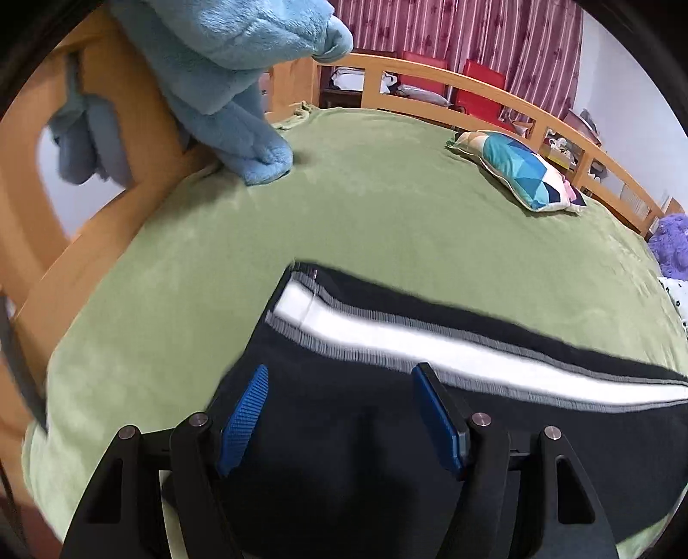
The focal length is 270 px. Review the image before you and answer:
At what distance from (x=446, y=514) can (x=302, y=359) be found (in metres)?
0.15

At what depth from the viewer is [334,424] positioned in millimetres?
156

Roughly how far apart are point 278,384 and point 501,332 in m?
0.19

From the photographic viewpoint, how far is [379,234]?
0.32 meters

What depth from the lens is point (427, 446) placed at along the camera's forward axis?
0.15m

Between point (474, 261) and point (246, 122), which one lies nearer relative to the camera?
point (474, 261)

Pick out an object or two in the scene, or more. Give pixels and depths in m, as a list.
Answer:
- patterned cushion [523, 175]: 0.431 m
- green bed cover [386, 206]: 0.367 m
- light blue plush blanket [240, 85]: 0.249 m

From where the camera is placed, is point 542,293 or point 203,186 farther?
point 203,186

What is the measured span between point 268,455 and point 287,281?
0.448ft

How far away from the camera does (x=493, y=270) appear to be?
0.30 metres

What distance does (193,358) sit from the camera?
18.8 cm

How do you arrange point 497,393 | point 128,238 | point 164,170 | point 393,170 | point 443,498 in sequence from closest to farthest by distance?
point 443,498
point 497,393
point 128,238
point 164,170
point 393,170

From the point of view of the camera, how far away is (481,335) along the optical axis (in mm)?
201

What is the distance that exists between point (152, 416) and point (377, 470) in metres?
0.17

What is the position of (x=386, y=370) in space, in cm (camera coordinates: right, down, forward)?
(3.3, 5.0, 18.0)

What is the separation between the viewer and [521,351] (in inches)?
7.66

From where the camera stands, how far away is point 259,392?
0.10 metres

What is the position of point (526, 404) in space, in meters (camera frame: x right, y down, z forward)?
(0.158, 0.089, 0.170)
